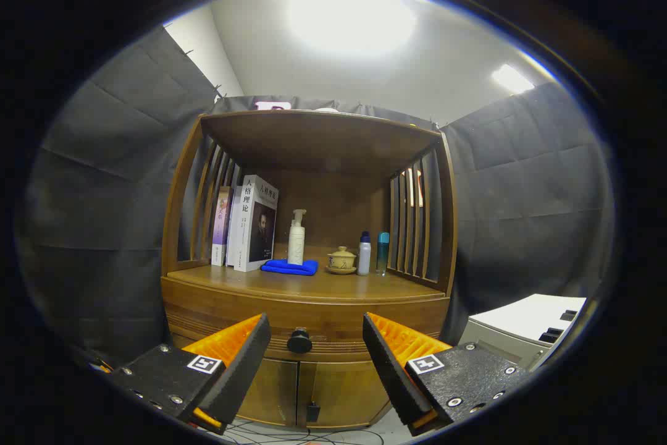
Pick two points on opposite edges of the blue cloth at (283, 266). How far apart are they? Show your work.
Real span ≈ 14.3 cm
Edge pixels: (261, 266), (317, 267)
Span in pixels = √((317 - 261)² + (267 - 266)²) = 56 px
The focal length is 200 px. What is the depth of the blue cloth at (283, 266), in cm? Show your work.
Distance = focal length × real span / span in pixels = 200 × 14.3 / 56 = 51.1 cm
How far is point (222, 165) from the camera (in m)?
0.495
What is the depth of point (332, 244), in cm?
67.0
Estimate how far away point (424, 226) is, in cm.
42.3
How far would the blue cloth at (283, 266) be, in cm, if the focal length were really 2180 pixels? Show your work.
Distance = focal length × real span / span in pixels = 2180 × 14.3 / 56 = 556.7 cm
